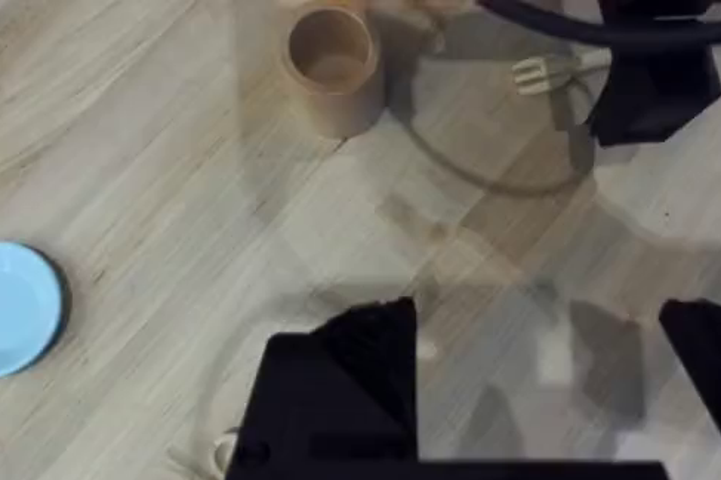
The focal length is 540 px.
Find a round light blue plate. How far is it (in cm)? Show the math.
Pixel: (0, 308)
Endpoints: (8, 242), (8, 375)
Size in the image = 375 - 242 = 133 px
Actual size: about 7.7 cm
Distance = focal length * actual size / size in the image = 540 * 7.7 / 133 = 31.3 cm
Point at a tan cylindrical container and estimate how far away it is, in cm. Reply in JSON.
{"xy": [332, 64], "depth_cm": 33.6}
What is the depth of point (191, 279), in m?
0.327
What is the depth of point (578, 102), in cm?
35.6
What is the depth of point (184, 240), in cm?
33.1
